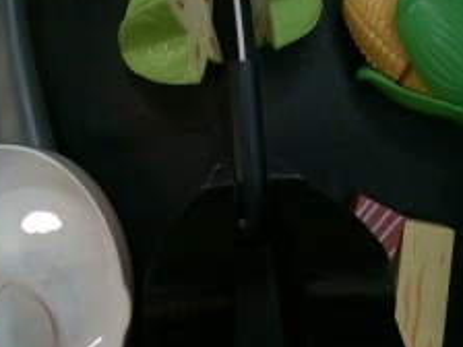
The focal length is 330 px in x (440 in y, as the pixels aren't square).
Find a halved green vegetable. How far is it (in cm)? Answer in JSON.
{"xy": [166, 34], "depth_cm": 14.5}
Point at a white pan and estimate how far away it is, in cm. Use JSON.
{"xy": [46, 244], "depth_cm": 17.0}
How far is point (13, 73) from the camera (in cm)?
14.9
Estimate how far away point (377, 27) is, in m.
0.146
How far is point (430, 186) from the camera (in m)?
0.170
